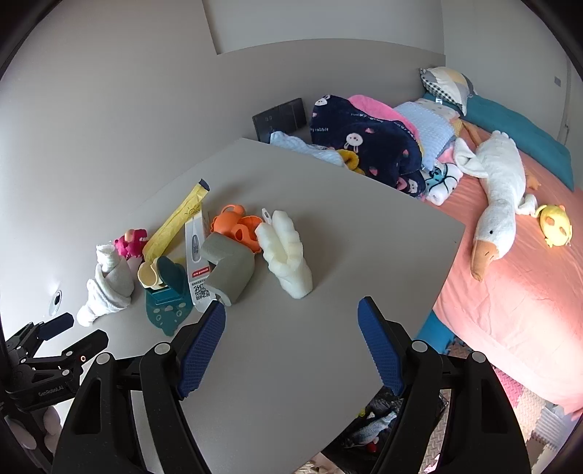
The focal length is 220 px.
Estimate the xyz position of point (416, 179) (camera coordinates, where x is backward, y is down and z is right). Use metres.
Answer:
(-0.476, -0.163, 0.309)

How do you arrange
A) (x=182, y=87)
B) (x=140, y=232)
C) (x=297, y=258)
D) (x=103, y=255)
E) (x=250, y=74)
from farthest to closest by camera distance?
(x=250, y=74), (x=182, y=87), (x=140, y=232), (x=103, y=255), (x=297, y=258)

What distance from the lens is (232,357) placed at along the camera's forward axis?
0.18 m

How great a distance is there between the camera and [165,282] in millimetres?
213

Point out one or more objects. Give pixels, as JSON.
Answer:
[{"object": "bed", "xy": [510, 292]}, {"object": "plush goose", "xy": [499, 197]}]

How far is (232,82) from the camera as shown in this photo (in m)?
0.39

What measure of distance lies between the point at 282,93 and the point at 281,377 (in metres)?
0.61

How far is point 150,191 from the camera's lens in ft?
1.30

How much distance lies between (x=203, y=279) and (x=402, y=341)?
0.635ft

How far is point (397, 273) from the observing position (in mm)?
211

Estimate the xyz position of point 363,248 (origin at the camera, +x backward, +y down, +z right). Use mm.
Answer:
(-238, 3, 79)

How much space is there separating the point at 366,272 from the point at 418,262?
0.203 feet

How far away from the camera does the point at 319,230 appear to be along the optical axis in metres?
0.26

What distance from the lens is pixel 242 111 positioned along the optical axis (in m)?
0.45

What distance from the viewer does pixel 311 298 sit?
212 mm

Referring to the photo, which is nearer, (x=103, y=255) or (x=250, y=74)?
(x=103, y=255)

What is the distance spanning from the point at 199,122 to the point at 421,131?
2.341 feet

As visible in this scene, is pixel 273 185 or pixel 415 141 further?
pixel 415 141
